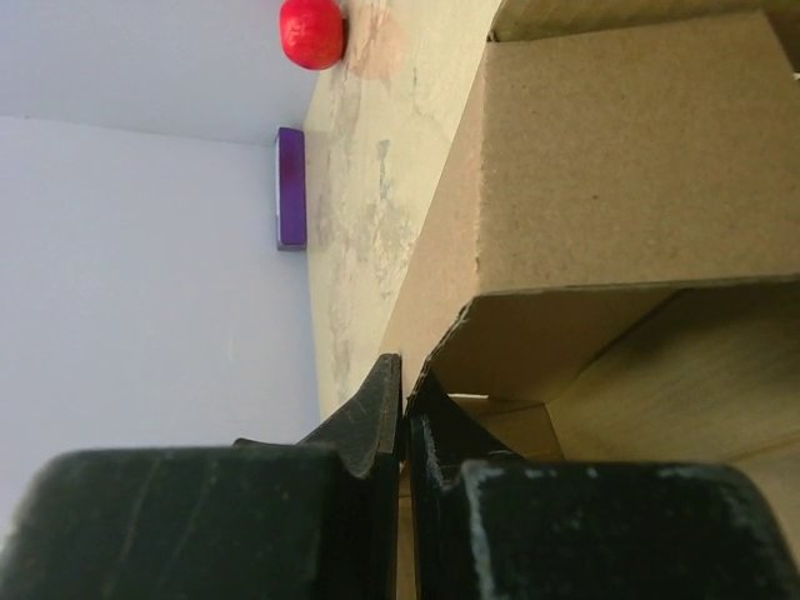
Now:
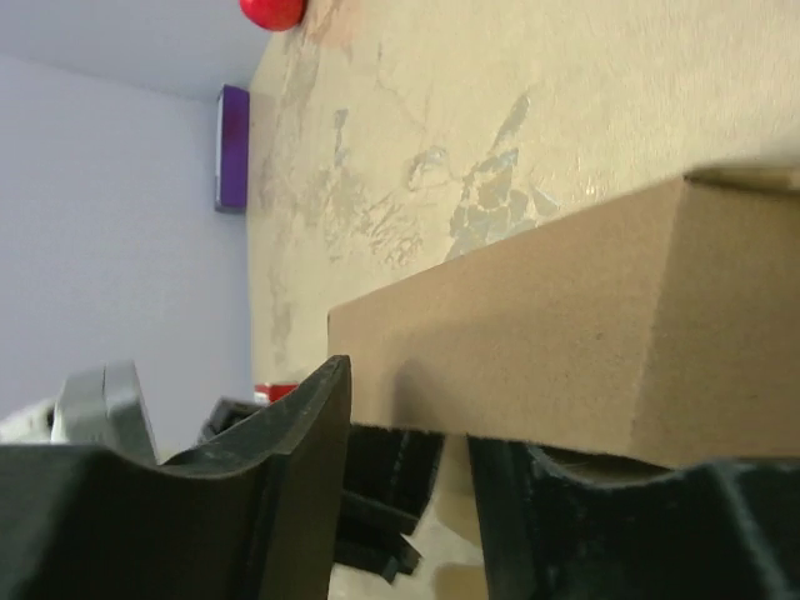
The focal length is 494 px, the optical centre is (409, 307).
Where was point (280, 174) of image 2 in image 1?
[333, 210]
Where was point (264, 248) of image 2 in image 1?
[323, 284]
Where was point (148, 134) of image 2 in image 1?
[213, 182]
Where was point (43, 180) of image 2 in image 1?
[121, 235]
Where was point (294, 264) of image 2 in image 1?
[349, 300]
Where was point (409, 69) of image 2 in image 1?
[444, 91]
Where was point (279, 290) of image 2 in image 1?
[338, 327]
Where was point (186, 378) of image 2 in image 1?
[257, 417]
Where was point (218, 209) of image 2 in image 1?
[279, 248]
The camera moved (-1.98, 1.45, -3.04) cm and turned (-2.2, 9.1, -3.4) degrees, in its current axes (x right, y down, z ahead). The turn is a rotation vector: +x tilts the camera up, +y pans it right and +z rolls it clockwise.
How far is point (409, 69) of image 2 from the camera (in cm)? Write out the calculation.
In image 1: (444, 91)
Lens distortion: small
With the camera's turn undone = (444, 91) rotated by (2.2, -9.1, 3.4) degrees = (379, 68)
Shift in x = 379 - 409 = -30 px
Pixels from centre = 379 - 409 = -30 px
Depth = (focal length * move right - pixels from centre * move ahead) / shift = (494 * (-1.98) - (-30) * (-3.04)) / (-30) = (-978.12 - 91.2) / (-30) = -1069.32 / (-30) = 35.6 cm
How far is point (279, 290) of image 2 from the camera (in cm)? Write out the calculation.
In image 1: (338, 327)
Lens distortion: small
With the camera's turn undone = (338, 327) rotated by (2.2, -9.1, 3.4) degrees = (255, 302)
Shift in x = 255 - 279 = -24 px
Pixels from centre = 255 - 409 = -154 px
Depth = (focal length * move right - pixels from centre * move ahead) / shift = (494 * (-1.98) - (-154) * (-3.04)) / (-24) = (-978.12 - 468.16) / (-24) = -1446.28 / (-24) = 60.3 cm
